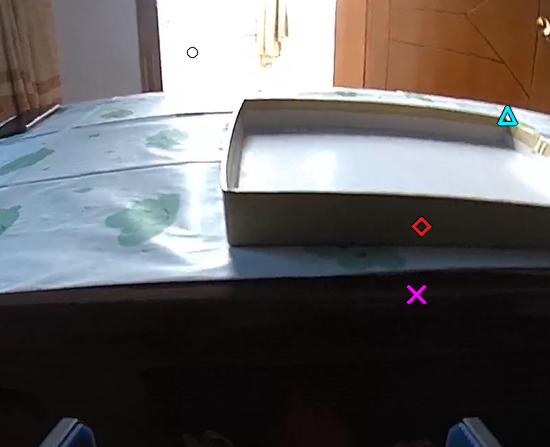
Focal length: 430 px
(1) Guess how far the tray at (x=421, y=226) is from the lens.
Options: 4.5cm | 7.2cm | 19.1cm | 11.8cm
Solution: 19.1cm
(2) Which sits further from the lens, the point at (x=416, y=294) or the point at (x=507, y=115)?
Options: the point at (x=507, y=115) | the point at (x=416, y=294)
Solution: the point at (x=507, y=115)
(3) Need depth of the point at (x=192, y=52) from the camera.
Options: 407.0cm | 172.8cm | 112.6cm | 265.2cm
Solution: 265.2cm
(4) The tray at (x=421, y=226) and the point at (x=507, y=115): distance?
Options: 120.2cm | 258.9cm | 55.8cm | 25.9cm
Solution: 55.8cm
